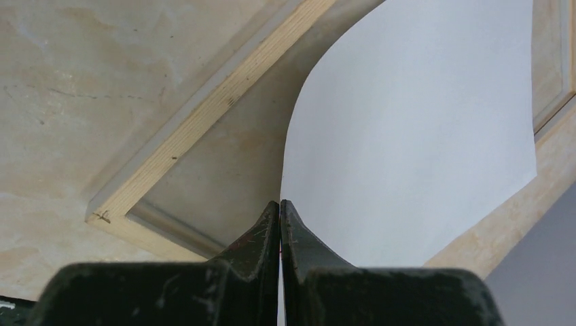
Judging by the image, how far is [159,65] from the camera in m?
0.17

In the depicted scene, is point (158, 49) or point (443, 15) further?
point (443, 15)

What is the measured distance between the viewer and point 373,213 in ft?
0.92

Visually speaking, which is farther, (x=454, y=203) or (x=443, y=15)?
(x=454, y=203)

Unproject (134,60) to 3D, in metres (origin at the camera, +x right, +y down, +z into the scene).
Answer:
(-0.087, -0.059, 0.163)

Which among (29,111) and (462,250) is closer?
(29,111)

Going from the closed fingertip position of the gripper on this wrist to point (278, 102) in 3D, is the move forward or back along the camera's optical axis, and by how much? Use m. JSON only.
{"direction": "forward", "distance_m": 0.063}

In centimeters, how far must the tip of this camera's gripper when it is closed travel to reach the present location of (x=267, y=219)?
3.6

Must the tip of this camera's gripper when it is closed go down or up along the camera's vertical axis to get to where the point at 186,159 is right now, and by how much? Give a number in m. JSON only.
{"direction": "up", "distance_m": 0.024}

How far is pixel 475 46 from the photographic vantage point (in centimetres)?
26.7

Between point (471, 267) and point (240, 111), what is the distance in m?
0.50

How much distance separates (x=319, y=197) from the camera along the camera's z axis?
0.24 metres

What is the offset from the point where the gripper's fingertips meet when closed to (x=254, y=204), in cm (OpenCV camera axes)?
(-2.4, 1.2, 9.3)

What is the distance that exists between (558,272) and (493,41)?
482 millimetres

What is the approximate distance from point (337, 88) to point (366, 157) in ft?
0.23

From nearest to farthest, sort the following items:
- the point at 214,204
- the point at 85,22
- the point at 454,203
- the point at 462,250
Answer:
the point at 85,22, the point at 214,204, the point at 454,203, the point at 462,250

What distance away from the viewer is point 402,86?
0.25 m

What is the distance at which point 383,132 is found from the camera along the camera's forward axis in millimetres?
256

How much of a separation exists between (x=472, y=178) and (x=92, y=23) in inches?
15.02

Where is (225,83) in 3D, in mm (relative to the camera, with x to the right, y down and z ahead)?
(-37, -47, 171)

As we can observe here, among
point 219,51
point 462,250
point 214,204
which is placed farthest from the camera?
point 462,250

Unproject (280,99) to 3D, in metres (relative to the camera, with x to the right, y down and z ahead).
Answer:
(-0.005, -0.047, 0.211)

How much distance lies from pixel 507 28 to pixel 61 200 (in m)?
0.39

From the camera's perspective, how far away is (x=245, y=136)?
8.34 inches

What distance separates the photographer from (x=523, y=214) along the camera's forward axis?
1.594 feet

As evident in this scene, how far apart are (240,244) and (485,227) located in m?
0.48

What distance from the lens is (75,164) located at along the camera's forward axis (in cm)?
17.4
